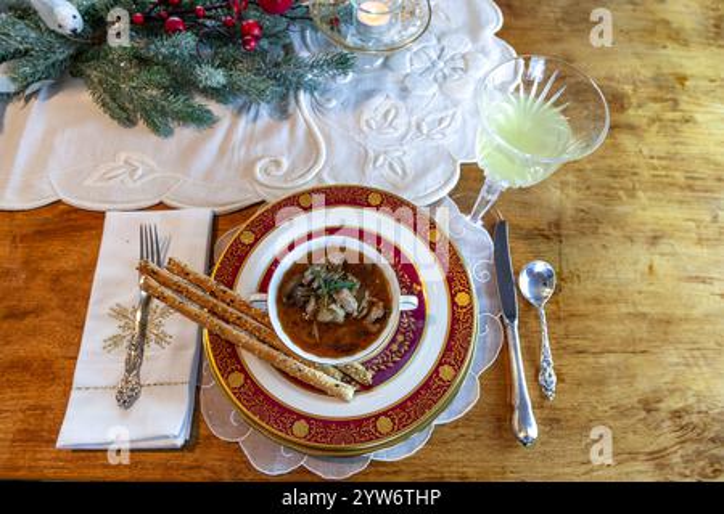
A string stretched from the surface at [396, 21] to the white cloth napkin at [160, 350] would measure 518 millimetres.
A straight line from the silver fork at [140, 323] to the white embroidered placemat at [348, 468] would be 263 millimetres long.
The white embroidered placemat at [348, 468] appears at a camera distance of 779 millimetres.
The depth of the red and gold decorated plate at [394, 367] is 793 millimetres.
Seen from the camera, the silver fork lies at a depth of 828 millimetres.
